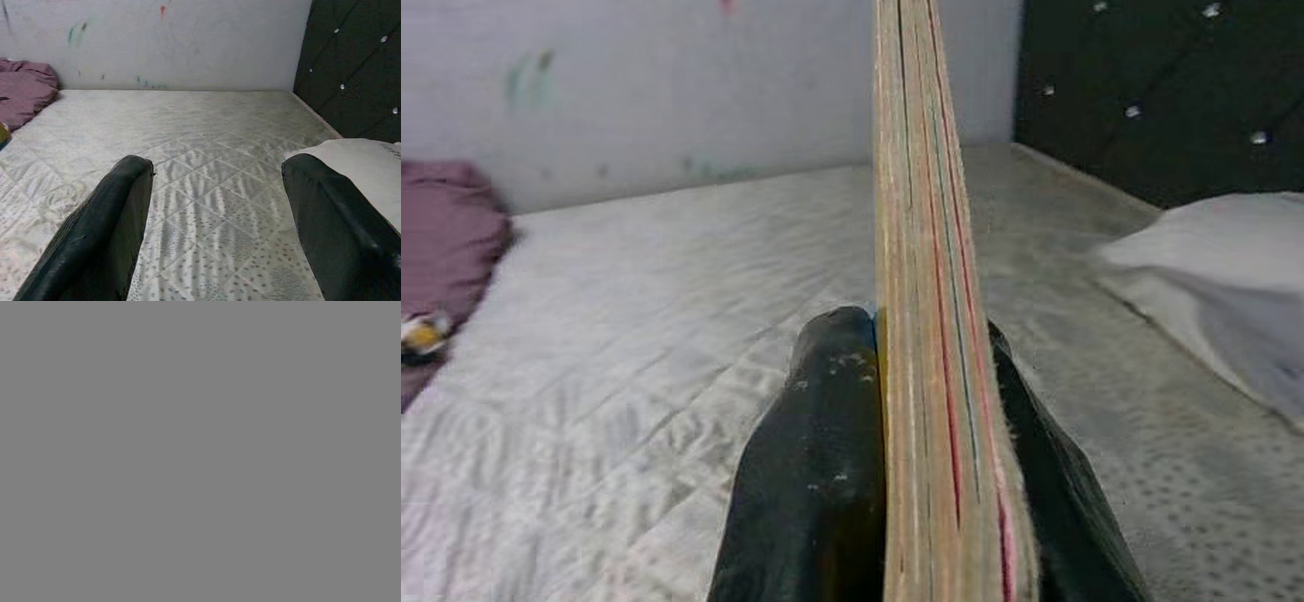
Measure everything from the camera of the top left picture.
the wall at (157, 38) z distance from camera (mm): 1212
distance the surface at (199, 15) to the wall at (157, 38) (mm): 224
the surface at (385, 37) or the surface at (199, 15) farther away: surface at (199, 15)
closest to lens, the surface at (207, 219) or the surface at (42, 167): surface at (207, 219)
the surface at (223, 185) camera distance (mm): 685
farther one between the surface at (229, 236) and the surface at (266, 186): surface at (266, 186)
line length the surface at (266, 186) to the surface at (223, 185) (mm): 115
